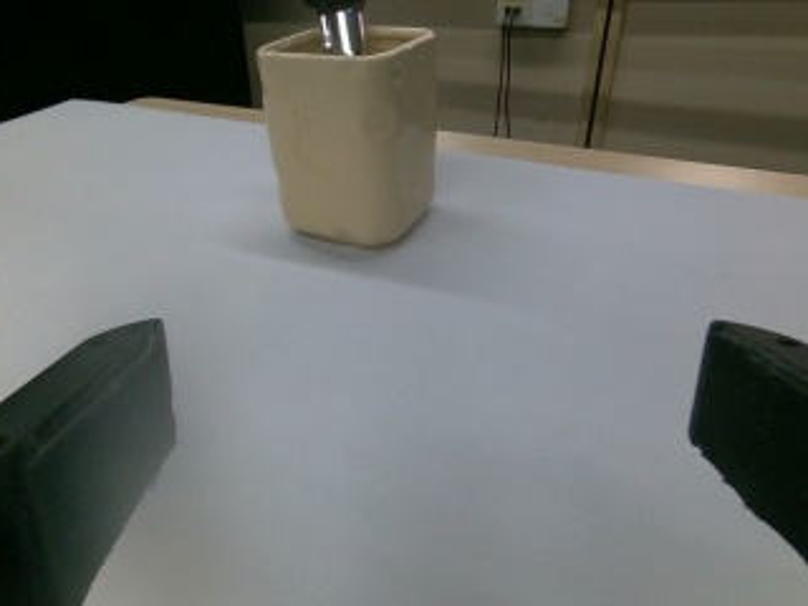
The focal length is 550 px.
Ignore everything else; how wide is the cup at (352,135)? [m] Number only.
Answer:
0.098
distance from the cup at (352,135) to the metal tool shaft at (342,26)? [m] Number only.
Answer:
0.082
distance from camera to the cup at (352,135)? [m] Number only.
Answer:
0.283
